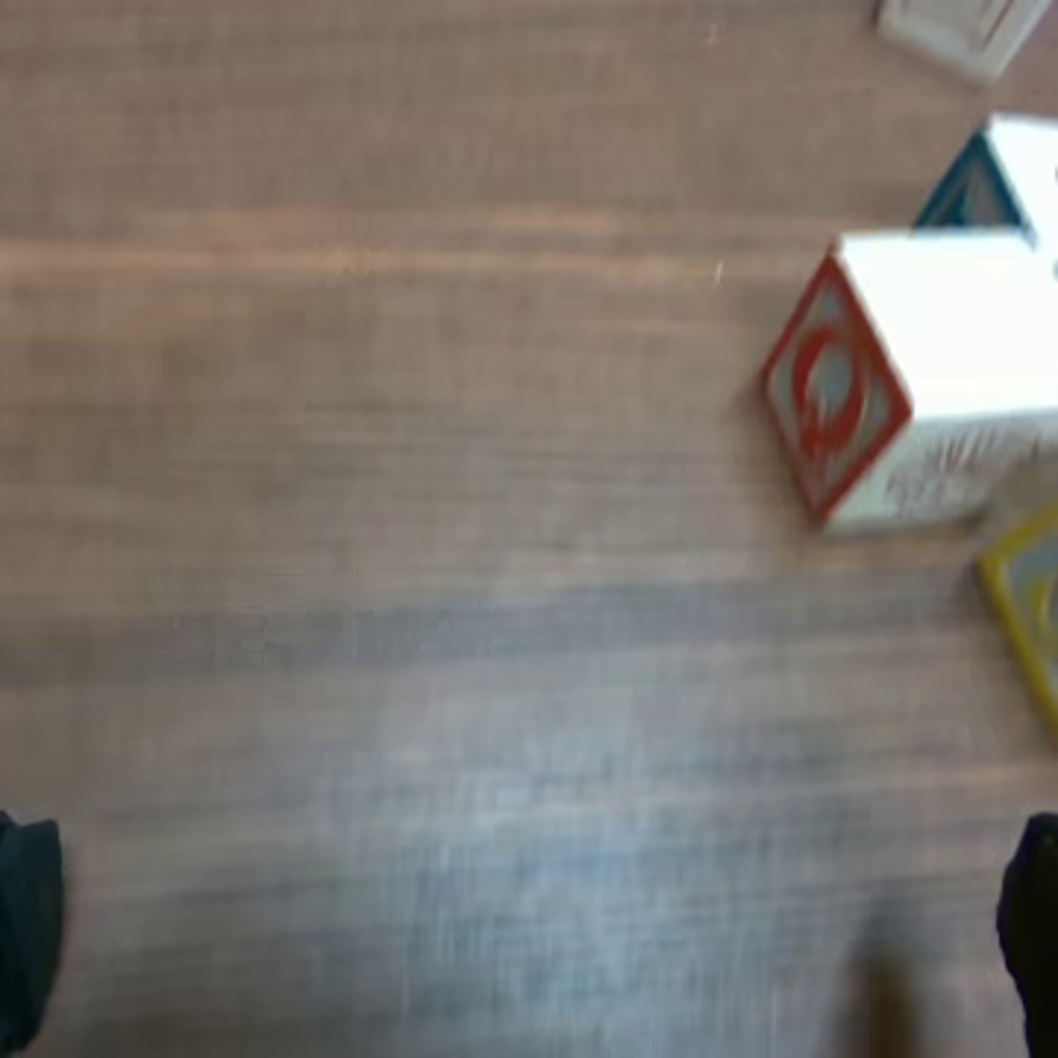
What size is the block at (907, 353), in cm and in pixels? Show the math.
Actual size ≈ 4.0 cm
Opposite edges: (837, 245), (994, 487)
Apparent size = sqrt((994 - 837)^2 + (487 - 245)^2) = 288 px
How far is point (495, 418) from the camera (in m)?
0.14
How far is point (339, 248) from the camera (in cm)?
15.8
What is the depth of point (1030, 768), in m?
0.13
